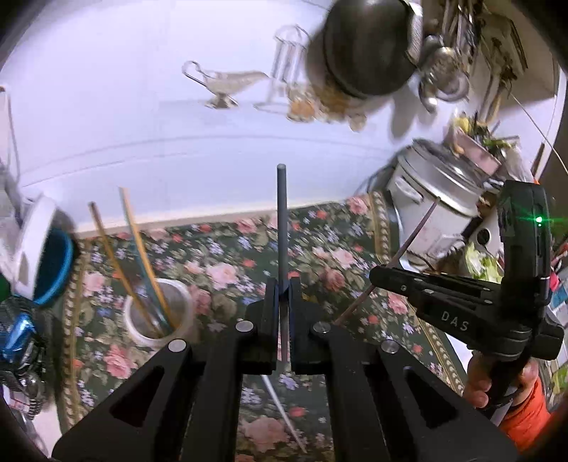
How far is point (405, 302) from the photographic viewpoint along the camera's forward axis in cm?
40.8

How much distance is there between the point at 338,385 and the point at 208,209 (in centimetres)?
42.5

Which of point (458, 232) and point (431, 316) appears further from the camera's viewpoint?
point (458, 232)

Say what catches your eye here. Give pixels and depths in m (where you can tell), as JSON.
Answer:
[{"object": "white cup", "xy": [156, 320], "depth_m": 0.234}, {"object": "white rice cooker", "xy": [413, 214], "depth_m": 0.431}, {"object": "dark pot", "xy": [366, 46]}, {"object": "gravy boat", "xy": [227, 84], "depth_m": 0.276}, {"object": "grey chopstick", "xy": [282, 220], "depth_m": 0.141}, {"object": "glass", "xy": [288, 64]}]

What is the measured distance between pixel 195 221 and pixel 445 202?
52.2cm

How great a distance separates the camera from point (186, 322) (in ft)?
0.701

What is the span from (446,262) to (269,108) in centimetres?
61.8

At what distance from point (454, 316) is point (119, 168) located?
0.457m

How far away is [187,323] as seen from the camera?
214mm

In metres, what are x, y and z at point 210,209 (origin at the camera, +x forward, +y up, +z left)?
(0.432, 0.041, 0.153)

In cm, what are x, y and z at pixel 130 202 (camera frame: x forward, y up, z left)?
(33.9, 5.2, 29.5)

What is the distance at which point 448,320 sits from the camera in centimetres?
9.0

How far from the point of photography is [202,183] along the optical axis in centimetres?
38.5

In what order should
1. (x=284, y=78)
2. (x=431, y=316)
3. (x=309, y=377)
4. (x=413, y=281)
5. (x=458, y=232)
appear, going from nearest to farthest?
1. (x=431, y=316)
2. (x=413, y=281)
3. (x=309, y=377)
4. (x=284, y=78)
5. (x=458, y=232)

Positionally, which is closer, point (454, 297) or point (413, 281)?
point (454, 297)

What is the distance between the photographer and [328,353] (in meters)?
0.068

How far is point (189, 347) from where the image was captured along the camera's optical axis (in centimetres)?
6.6

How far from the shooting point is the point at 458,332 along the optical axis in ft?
0.270
